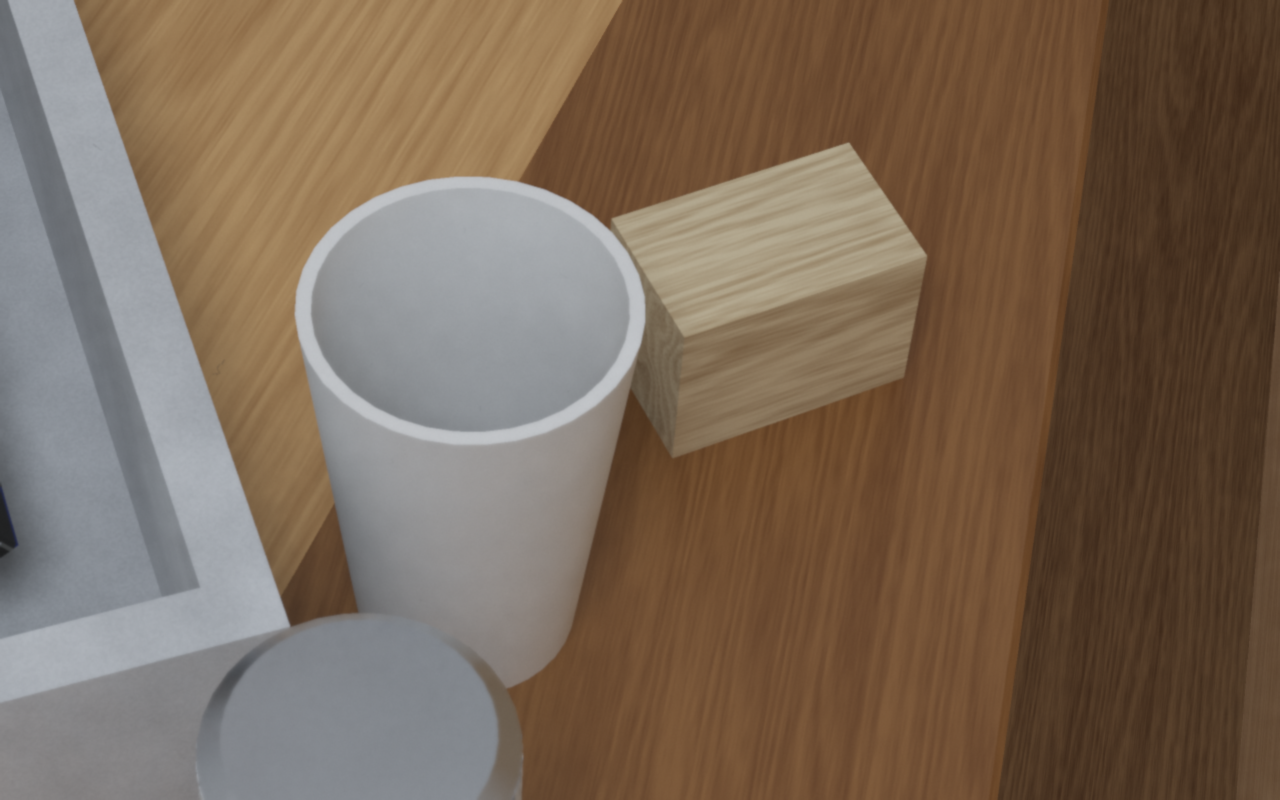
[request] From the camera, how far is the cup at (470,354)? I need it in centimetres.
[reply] 64.4
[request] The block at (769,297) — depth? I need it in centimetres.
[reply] 67.3
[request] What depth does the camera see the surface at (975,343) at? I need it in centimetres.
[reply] 72.5
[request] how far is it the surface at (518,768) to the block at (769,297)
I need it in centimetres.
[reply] 20.3
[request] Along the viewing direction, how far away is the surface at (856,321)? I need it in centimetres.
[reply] 69.0
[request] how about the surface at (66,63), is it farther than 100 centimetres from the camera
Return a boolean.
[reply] false
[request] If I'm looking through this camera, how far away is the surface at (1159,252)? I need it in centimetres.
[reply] 195.6
